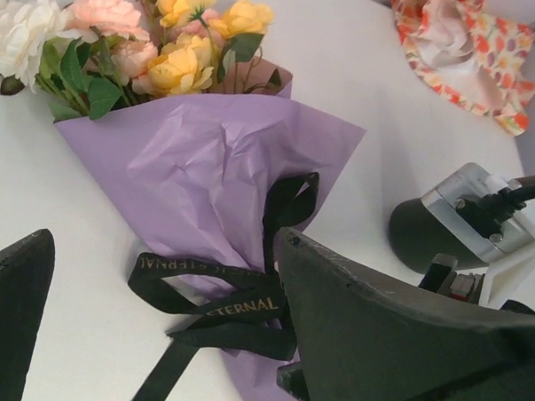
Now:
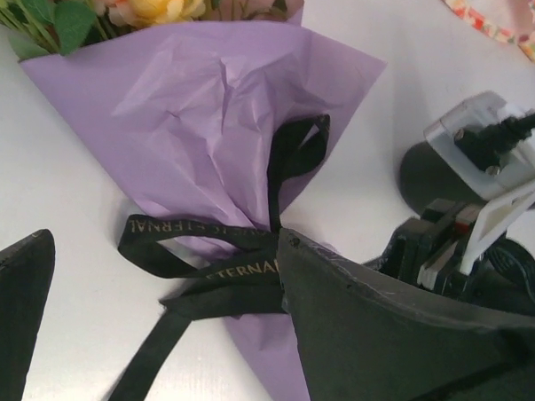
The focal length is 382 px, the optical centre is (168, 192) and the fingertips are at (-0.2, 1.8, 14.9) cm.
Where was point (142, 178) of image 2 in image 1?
[152, 222]
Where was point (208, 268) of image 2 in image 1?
[209, 305]
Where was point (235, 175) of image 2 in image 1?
[233, 222]
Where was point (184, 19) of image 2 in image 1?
[193, 90]
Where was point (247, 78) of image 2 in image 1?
[243, 140]
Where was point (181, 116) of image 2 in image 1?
[187, 170]
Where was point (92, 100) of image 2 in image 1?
[113, 154]
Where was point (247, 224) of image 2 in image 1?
[244, 265]
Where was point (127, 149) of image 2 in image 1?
[140, 196]
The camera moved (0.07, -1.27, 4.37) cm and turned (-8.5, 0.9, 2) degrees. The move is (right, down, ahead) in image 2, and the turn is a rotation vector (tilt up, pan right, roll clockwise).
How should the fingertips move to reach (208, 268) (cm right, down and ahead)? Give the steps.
Match in image 1: (209, 305)
Lens distortion: small
With the camera's turn undone = (209, 305) rotated by (8.5, -0.9, -2) degrees = (205, 244)
Parallax in y = 244 − 268 = -24 px
Pixels from centre = 244 − 192 = 52 px
Depth = (focal length × move down − pixels from centre × move ahead) ÷ parallax = (382 × (-1.27) − 52 × 4.37) ÷ (-24) = (-485.14 − 227.24) ÷ (-24) = -712.38 ÷ (-24) = 29.7 cm
Right of the camera = (x − centre x) × depth ÷ focal length = (208 − 168) × 29.7 ÷ 382 = 3.1 cm
Down from the camera = (y − centre y) × depth ÷ focal length = (268 − 192) × 29.7 ÷ 382 = 5.9 cm
From the fingertips = (right, down, depth) − fingertips = (3.1, 5.9, 29.7) − (-0.2, 1.8, 14.9) = (3.3, 4.1, 14.8) cm
Between the fingers? no
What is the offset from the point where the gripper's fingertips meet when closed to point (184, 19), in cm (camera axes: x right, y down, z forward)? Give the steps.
Match in image 1: (193, 90)
Lens distortion: small
With the camera's turn undone = (193, 90) rotated by (8.5, -0.9, -2) degrees = (183, 26)
Parallax in y = 26 − 19 = 7 px, too small to triangulate
Depth by eye ≈ 28.0 cm
Right of the camera = (x − centre x) × depth ÷ focal length = (184 − 168) × 28.0 ÷ 382 = 1.2 cm
Down from the camera = (y − centre y) × depth ÷ focal length = (19 − 192) × 28.0 ÷ 382 = -12.7 cm
From the fingertips = (right, down, depth) − fingertips = (1.2, -12.7, 28.0) − (-0.2, 1.8, 14.9) = (1.4, -14.5, 13.1) cm
Between the fingers? no
